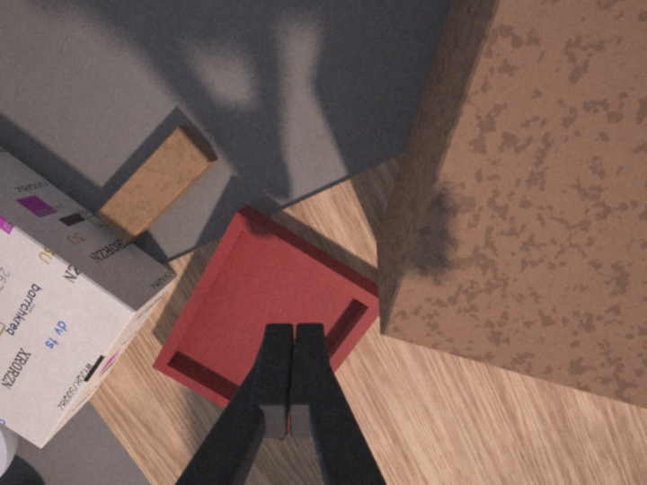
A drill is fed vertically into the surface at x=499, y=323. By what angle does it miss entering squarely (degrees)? 0
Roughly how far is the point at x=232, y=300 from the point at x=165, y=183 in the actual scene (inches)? 2.6
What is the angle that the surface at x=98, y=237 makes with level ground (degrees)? 90
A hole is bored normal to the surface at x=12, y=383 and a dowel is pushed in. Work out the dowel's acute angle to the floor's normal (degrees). 0
